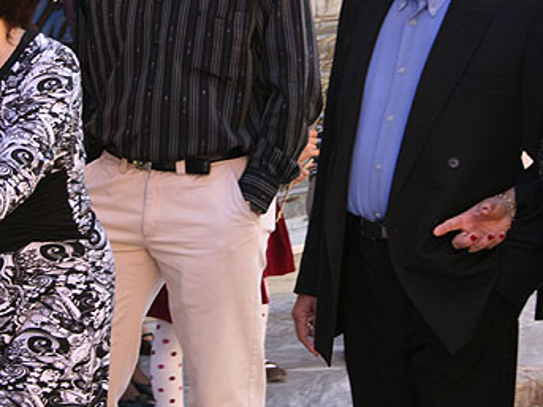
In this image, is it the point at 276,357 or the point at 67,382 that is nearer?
the point at 67,382

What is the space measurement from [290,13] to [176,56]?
372 millimetres

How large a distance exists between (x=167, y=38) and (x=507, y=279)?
136cm

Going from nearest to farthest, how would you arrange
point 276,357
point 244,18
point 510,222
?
point 510,222 → point 244,18 → point 276,357

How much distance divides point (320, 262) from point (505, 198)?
60 cm

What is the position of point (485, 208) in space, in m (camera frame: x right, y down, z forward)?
(0.54, 0.01, 3.59)

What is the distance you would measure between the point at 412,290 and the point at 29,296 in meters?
1.01

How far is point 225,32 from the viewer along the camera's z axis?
170 inches

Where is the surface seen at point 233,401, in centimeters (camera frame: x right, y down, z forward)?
(-12, 61, 441)

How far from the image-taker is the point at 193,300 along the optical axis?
437 cm

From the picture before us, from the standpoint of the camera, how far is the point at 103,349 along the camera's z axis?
13.0ft

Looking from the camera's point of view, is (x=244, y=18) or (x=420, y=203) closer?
(x=420, y=203)

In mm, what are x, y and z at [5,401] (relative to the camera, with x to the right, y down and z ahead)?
(-696, 517, 3748)

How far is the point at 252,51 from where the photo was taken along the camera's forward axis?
4.40 metres

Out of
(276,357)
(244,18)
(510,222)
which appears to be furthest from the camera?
(276,357)

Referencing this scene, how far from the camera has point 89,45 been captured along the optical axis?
14.7ft

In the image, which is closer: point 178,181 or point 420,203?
point 420,203

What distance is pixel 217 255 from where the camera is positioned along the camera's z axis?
4.35 meters

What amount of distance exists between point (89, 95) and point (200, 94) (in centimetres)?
40

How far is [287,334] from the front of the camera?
6.91 meters

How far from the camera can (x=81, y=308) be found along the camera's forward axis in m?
3.84

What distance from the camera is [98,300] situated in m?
3.89

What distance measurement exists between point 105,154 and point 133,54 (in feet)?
1.09
